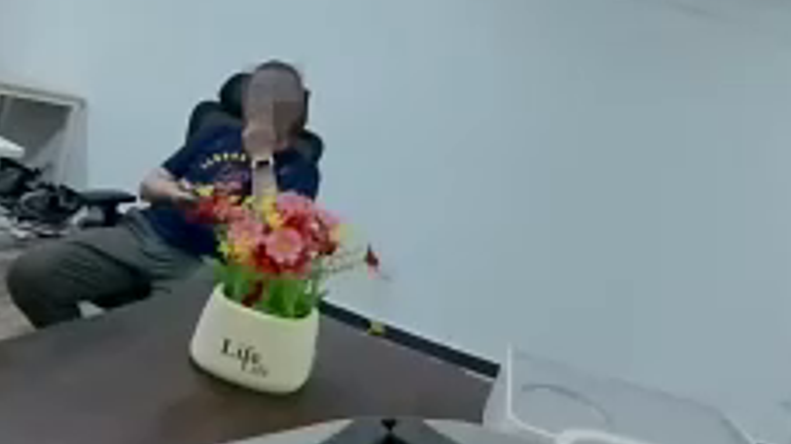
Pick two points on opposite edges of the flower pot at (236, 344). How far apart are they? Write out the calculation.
Real size ≈ 11.6 cm
Opposite edges: (198, 330), (313, 359)
Size in pixels = sqrt((313 - 198)^2 + (359 - 330)^2) = 119 px
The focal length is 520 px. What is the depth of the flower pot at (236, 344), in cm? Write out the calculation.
Depth = focal length * real size / size in pixels = 520 * 11.6 / 119 = 50.7 cm
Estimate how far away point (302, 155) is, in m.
1.67
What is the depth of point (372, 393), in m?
0.54
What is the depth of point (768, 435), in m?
2.16
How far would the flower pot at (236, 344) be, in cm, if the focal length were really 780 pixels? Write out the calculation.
Depth = focal length * real size / size in pixels = 780 * 11.6 / 119 = 76.0 cm
